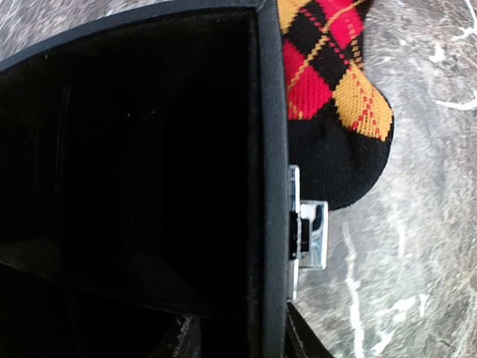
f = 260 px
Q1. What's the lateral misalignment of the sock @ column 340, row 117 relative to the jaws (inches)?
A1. Right: 1.9 inches.

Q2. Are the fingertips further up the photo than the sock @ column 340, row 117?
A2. No.

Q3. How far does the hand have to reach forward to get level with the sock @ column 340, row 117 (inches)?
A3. Approx. 2.1 inches.

